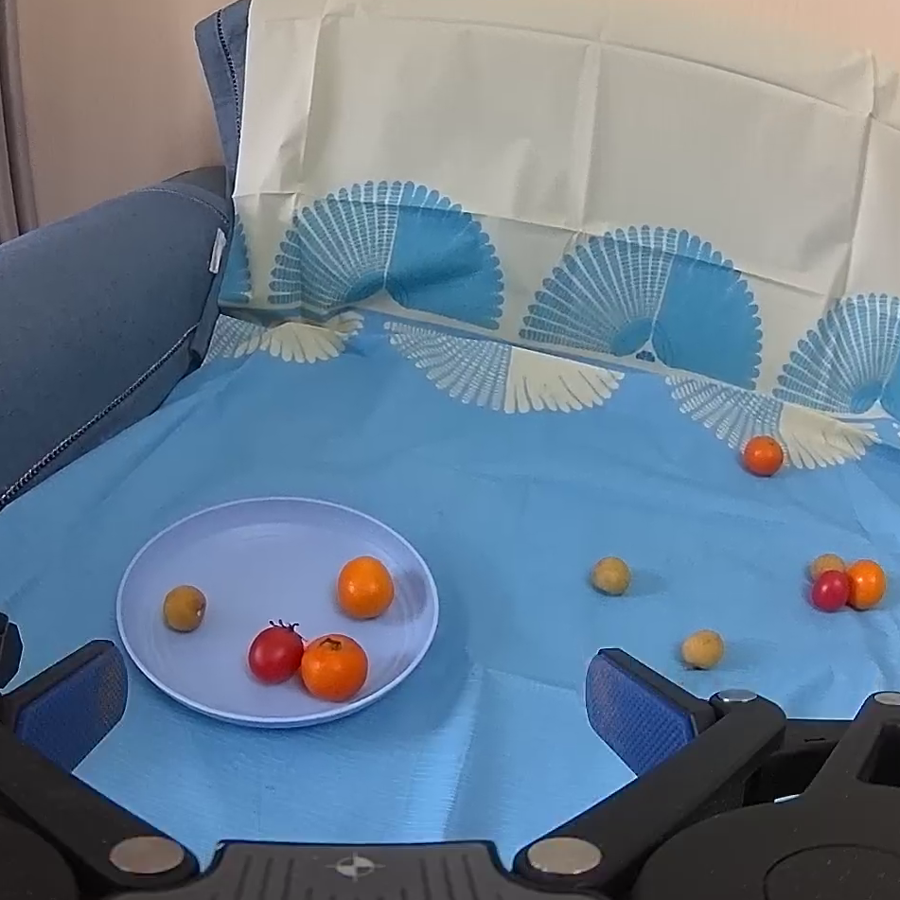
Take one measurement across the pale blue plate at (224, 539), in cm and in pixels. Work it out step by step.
Real size: about 19.5 cm
Edges: (114, 613), (439, 613)
Apparent size = 439 - 114 = 325 px
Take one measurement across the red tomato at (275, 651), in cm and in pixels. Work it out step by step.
Real size: about 3.5 cm
Edges: (265, 685), (283, 626)
Apparent size = sqrt((283 - 265)^2 + (685 - 626)^2) = 62 px
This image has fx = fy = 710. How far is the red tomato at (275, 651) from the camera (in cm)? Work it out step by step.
Depth = focal length * real size / apparent size = 710 * 3.5 / 62 = 40.1 cm
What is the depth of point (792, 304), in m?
0.65
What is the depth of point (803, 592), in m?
0.46
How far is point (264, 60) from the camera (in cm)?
70.1
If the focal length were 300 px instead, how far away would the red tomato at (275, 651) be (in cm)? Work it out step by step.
Depth = focal length * real size / apparent size = 300 * 3.5 / 62 = 16.9 cm
